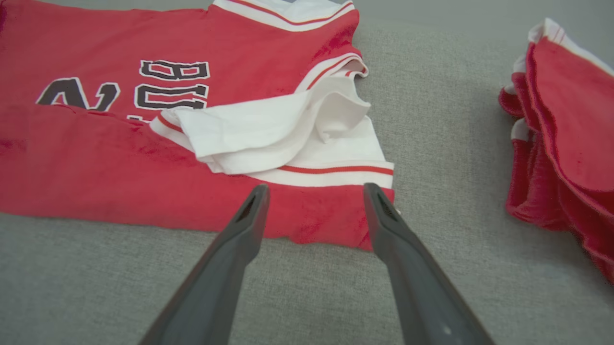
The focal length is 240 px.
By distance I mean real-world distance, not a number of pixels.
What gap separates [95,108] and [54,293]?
140 mm

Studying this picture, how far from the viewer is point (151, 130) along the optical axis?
0.517 ft

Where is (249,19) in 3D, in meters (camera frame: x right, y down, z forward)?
(-0.057, -0.153, 0.233)

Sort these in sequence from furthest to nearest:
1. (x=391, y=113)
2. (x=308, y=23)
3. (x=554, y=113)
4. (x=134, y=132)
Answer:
(x=308, y=23) > (x=391, y=113) > (x=134, y=132) > (x=554, y=113)

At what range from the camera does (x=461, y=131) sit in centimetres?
18.8

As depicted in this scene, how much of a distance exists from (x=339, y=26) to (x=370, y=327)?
0.789 feet

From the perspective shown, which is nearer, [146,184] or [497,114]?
[146,184]

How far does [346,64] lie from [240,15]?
0.124 m

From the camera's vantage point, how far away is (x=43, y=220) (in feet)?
0.498

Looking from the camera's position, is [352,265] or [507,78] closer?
[352,265]

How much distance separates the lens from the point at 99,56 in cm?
22.1

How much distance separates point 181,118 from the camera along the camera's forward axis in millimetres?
146

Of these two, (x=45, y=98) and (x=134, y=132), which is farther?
(x=45, y=98)

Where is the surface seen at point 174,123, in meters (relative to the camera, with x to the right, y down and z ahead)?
(-0.085, -0.031, 0.151)

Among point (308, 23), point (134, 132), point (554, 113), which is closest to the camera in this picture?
point (554, 113)

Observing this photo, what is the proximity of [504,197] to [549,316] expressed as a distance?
7.6cm

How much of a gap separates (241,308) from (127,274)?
0.073m

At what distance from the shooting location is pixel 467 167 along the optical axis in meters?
0.173

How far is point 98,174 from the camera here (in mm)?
150

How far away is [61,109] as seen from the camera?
0.166 m

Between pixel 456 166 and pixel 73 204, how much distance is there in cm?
26.2

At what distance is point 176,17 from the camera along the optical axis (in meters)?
0.249

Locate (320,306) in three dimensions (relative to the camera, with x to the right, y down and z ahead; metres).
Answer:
(0.008, 0.076, 0.134)
